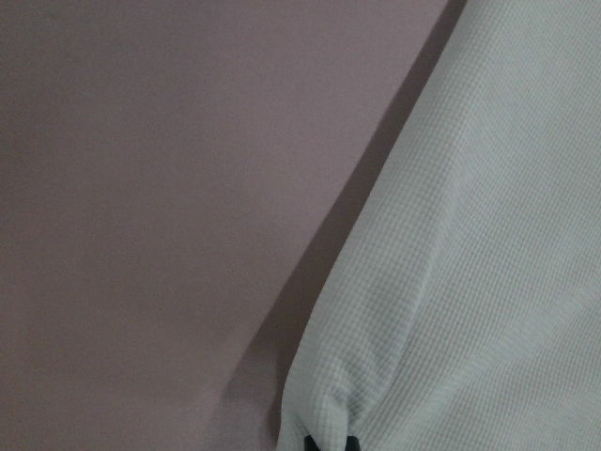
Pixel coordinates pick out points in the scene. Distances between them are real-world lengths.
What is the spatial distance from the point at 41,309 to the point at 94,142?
0.205 feet

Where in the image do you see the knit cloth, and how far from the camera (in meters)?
(470, 283), 0.173 meters

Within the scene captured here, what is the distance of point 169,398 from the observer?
16.1 centimetres

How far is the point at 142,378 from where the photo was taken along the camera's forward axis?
16.0 cm

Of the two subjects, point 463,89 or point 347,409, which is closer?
point 347,409

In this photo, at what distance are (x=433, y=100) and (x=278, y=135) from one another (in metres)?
0.07

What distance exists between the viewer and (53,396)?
0.506 feet

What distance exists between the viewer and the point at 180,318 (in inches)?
6.43

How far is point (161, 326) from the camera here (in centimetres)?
16.2

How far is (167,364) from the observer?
16.2 cm

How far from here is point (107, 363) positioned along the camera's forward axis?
0.16 meters

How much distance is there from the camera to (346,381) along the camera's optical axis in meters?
0.15

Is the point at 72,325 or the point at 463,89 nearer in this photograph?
the point at 72,325

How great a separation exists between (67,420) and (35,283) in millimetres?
50

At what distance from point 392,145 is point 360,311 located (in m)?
0.07

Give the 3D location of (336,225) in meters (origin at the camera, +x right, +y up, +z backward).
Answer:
(0.014, 0.001, -0.177)

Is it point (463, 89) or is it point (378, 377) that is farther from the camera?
point (463, 89)

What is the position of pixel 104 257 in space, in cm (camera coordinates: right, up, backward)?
(-7.1, -1.1, -15.9)
